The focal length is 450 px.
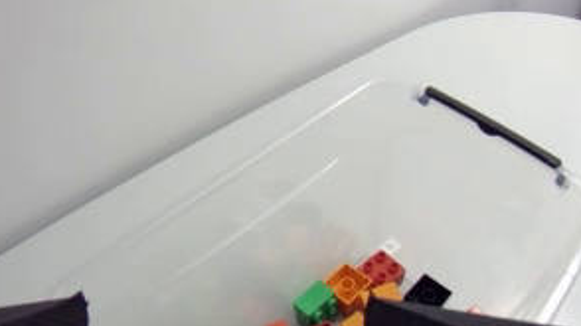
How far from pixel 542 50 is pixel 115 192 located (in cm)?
70.6

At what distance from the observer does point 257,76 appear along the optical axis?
23.01 inches

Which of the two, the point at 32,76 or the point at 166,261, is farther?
the point at 32,76

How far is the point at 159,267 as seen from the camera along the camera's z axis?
23.3 cm

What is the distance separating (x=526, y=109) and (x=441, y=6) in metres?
0.31

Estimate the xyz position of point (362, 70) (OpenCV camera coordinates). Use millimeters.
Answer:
(107, -135, 641)

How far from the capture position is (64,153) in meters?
0.46

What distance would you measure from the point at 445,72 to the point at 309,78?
204mm

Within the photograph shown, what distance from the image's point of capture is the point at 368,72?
0.64 metres

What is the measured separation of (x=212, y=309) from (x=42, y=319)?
21.4 centimetres

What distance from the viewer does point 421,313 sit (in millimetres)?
75

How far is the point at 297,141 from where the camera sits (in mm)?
273

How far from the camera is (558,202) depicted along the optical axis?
243mm

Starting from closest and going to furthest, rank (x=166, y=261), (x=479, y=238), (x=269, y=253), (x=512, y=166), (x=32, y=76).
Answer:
(x=166, y=261)
(x=512, y=166)
(x=269, y=253)
(x=479, y=238)
(x=32, y=76)

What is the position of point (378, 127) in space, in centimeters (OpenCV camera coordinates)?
(6.4, -2.6, 32.0)

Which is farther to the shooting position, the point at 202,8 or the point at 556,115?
the point at 556,115

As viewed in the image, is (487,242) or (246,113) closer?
(487,242)

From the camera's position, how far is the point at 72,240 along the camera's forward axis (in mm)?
451

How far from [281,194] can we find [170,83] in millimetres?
286

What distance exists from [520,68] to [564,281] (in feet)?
1.76

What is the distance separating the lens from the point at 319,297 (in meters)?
0.35

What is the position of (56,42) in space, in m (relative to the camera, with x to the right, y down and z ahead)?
(-0.227, -0.124, 0.389)

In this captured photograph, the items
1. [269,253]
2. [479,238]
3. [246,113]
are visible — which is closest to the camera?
[269,253]
